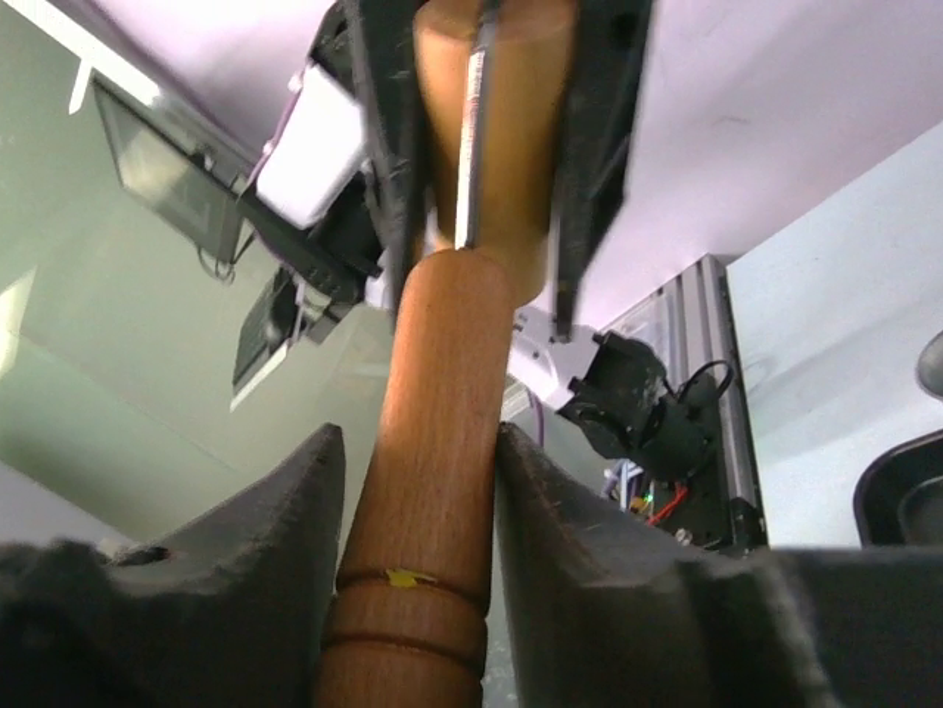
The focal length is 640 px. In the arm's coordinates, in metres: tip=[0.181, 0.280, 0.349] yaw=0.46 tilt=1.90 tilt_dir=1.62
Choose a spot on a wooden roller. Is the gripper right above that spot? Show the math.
Wooden roller: at (405, 626)
Going straight down, the gripper lands: below the picture
Gap right in the picture ~ -0.003 m
Gap up in the picture ~ -0.058 m, after correcting for the viewing angle (in raw pixels, the point is above the landing spot)
Picture right, in the arm's axes = (cos(yaw), sin(yaw)) = (cos(0.46), sin(0.46)) = (0.896, 0.444)
Picture up, in the arm's axes = (-sin(yaw), cos(yaw)) = (-0.444, 0.896)
Move = gap right * picture right + gap up * picture up = -0.003 * (0.896, 0.444) + (-0.058) * (-0.444, 0.896) = (0.023, -0.053) m
New position = tip + move = (0.181, 0.280) + (0.023, -0.053) = (0.204, 0.227) m
Distance to move = sqrt(0.023**2 + (-0.053)**2) = 0.058 m
Lined up (within 0.02 m)? 0.058 >= 0.02, so no
